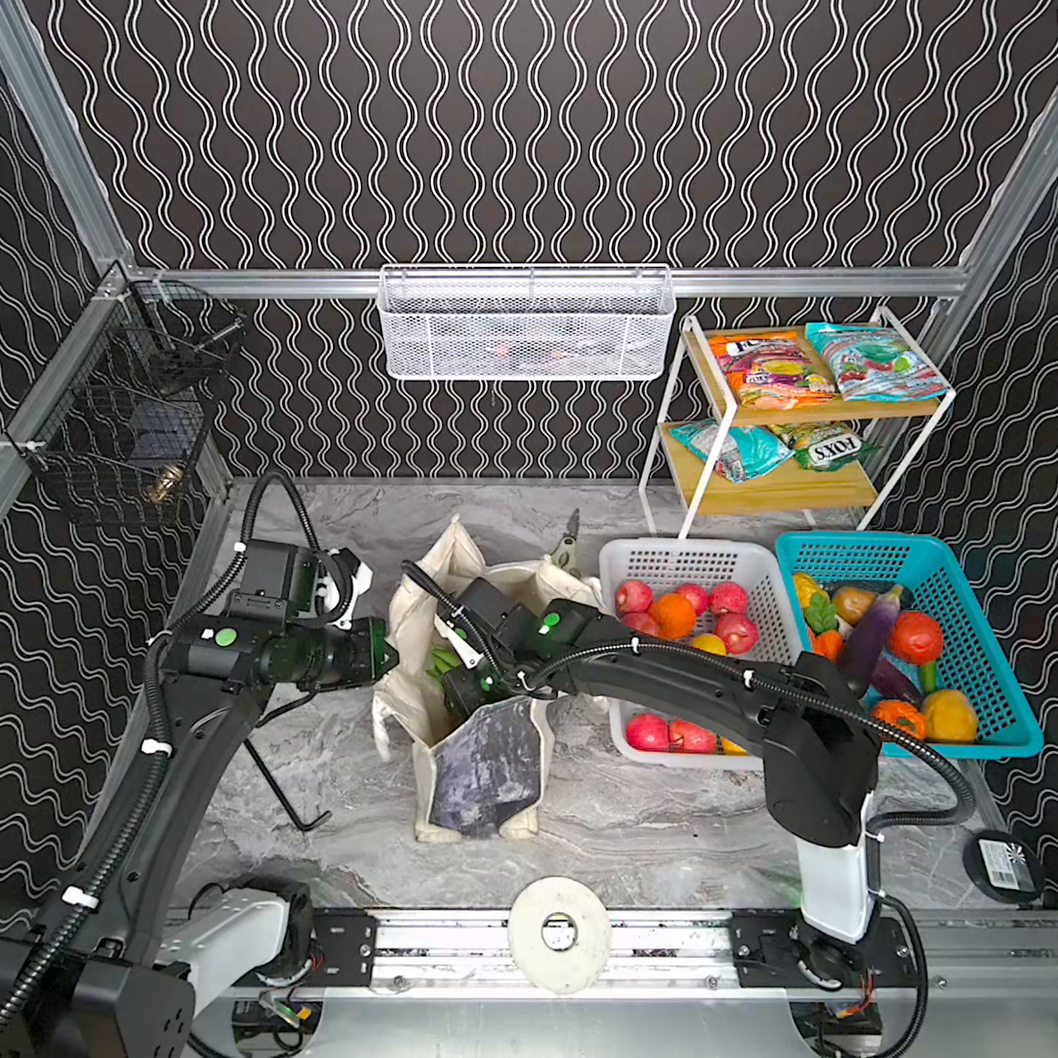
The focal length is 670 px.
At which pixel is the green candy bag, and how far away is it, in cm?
(826, 446), 102.1 cm
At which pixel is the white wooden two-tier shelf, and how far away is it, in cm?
(820, 415), 84.2 cm
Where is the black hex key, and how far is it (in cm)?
(326, 814), 85.8 cm
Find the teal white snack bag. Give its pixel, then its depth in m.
(747, 451), 1.016 m
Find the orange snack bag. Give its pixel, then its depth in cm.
(774, 370), 84.4 cm
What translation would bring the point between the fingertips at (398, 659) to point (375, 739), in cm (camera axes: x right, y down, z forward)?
-1.8, 7.9, -4.4
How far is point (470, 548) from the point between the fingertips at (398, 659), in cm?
15.9
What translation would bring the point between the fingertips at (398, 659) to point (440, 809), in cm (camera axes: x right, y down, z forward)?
4.8, 16.9, -0.4
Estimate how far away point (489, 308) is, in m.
0.60
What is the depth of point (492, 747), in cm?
73.3
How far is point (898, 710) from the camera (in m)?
0.89
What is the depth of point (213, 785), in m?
0.48
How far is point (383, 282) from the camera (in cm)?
91.6
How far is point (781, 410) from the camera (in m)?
0.84
